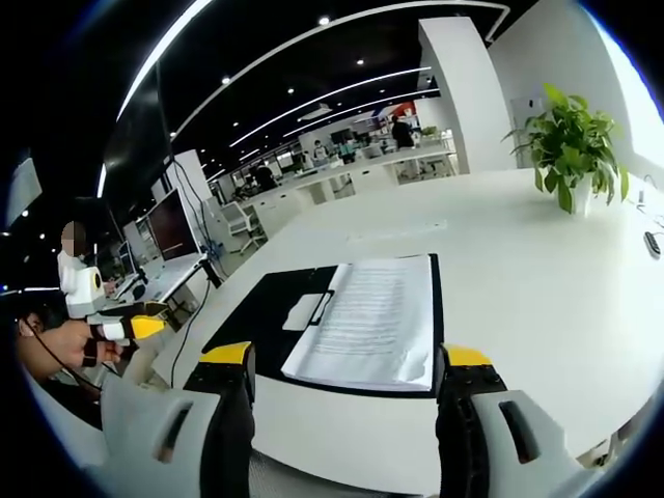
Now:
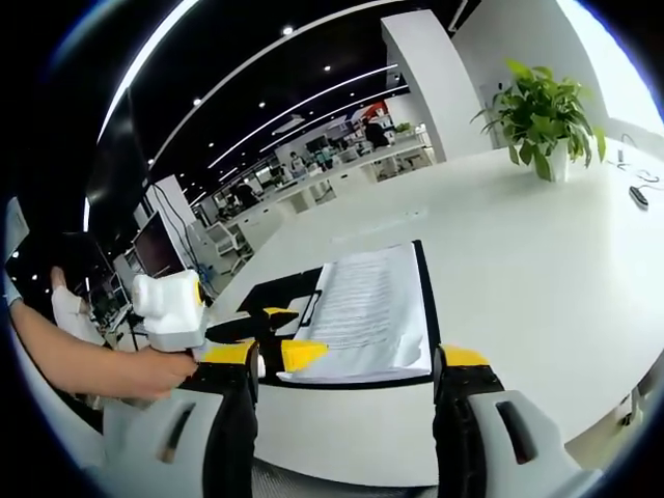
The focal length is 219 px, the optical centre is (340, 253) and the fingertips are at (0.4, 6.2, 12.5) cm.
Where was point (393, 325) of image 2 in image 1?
[401, 338]
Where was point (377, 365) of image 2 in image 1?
[381, 376]
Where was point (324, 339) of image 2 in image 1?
[331, 342]
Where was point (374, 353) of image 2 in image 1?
[379, 363]
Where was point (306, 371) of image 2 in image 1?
[311, 371]
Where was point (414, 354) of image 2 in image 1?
[418, 370]
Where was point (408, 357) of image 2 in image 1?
[412, 372]
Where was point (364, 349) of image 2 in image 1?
[370, 357]
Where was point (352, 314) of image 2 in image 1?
[361, 321]
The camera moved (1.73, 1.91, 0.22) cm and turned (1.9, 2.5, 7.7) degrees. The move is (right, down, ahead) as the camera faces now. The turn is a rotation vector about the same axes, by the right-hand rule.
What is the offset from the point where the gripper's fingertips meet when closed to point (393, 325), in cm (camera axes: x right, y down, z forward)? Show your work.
Same point in image 1: (401, 338)
Lens distortion: too large to triangulate
Estimated depth ≈ 27.9 cm
Right of the camera ≈ 7.2 cm
Down from the camera ≈ 9.7 cm
Offset = (right, down, depth) − fingertips = (7.2, 9.7, 27.9) − (0.4, 6.2, 12.5) = (6.8, 3.5, 15.4) cm
Is that point where the fingertips would close? no
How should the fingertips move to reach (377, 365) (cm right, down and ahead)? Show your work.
Same point in image 1: (381, 376)
Lens distortion: too large to triangulate
Estimated depth ≈ 23.4 cm
Right of the camera ≈ 4.3 cm
Down from the camera ≈ 13.3 cm
Offset = (right, down, depth) − fingertips = (4.3, 13.3, 23.4) − (0.4, 6.2, 12.5) = (3.9, 7.1, 10.9) cm
Is that point where the fingertips would close? no
